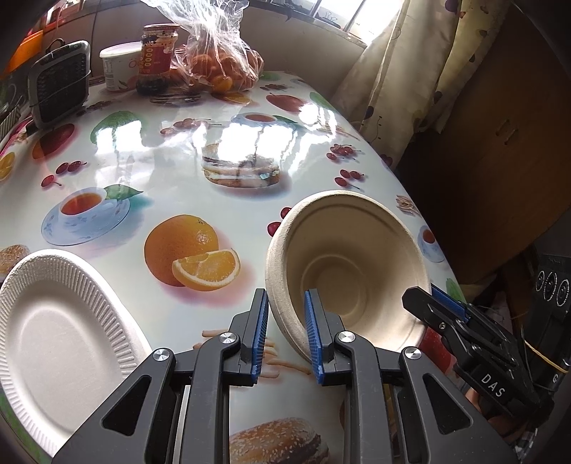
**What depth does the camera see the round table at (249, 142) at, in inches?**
It's roughly 10.7in from the lens.

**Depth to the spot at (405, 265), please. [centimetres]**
The depth is 16.4cm.

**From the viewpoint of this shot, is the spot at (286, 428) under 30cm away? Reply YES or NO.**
YES

